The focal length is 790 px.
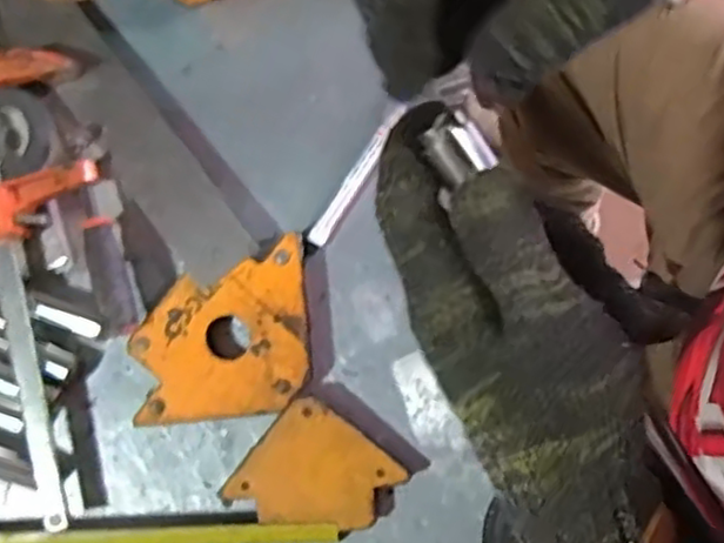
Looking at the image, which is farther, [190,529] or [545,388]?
[190,529]

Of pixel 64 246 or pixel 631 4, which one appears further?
pixel 64 246

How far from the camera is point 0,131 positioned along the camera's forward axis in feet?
1.707

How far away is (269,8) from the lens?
1.697ft

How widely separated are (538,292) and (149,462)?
33.3 cm

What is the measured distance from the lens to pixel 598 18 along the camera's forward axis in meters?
0.241

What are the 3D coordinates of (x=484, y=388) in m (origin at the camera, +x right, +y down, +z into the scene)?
(0.041, 0.039, 0.262)

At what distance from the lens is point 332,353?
503 mm

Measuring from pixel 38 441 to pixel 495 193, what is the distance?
36.1 centimetres

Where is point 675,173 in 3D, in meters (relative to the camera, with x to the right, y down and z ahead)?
(0.219, -0.069, 0.539)

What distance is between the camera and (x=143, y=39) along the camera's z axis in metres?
0.530

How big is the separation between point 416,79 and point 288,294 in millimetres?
240

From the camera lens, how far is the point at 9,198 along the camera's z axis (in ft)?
1.627

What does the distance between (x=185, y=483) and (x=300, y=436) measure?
8.6 cm

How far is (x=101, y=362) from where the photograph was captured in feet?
1.684

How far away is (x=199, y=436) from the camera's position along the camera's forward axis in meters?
0.504

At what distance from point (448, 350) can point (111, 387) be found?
307 mm

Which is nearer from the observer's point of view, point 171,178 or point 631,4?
point 631,4

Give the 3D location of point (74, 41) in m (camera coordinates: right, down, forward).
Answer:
(-0.184, -0.148, 0.520)

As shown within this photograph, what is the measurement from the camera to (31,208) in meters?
0.498

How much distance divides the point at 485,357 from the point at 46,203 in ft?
1.139
